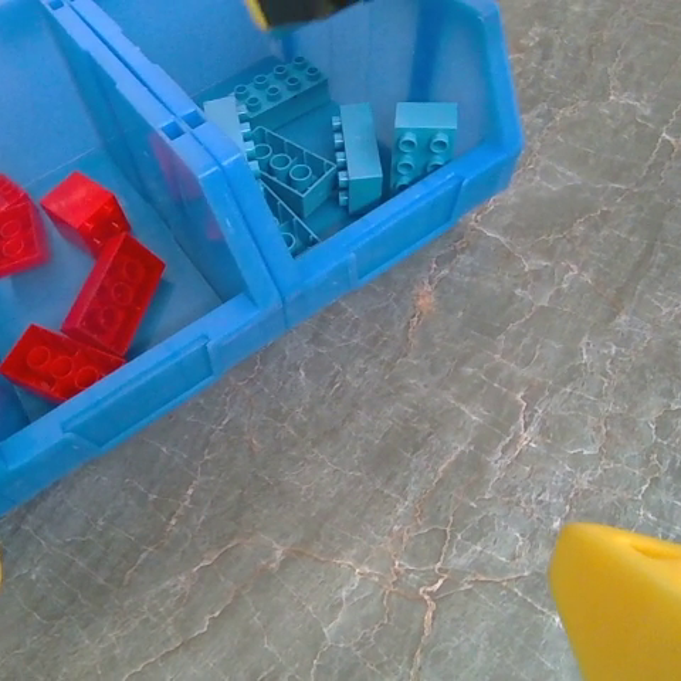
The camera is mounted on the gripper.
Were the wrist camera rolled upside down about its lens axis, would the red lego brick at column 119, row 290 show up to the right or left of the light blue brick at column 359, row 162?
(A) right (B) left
A
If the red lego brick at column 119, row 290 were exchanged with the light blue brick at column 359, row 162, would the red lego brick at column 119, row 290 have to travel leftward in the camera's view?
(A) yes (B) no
B
